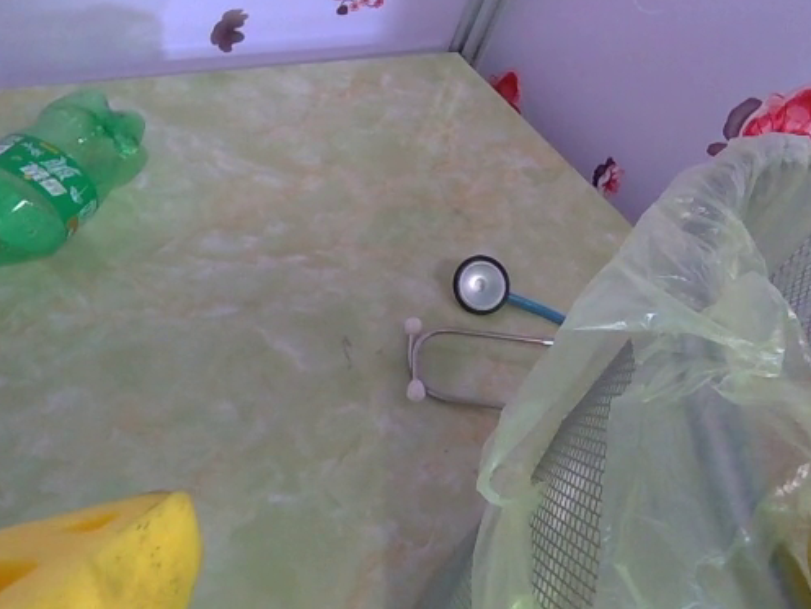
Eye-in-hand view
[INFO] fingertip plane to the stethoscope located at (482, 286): 0.364 m
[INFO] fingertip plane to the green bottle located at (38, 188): 0.255 m
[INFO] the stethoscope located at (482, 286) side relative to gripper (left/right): left
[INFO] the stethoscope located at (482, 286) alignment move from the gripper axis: 0.018 m left; 0.171 m down
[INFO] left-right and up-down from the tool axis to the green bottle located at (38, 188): 0.256 m left; 0.051 m down
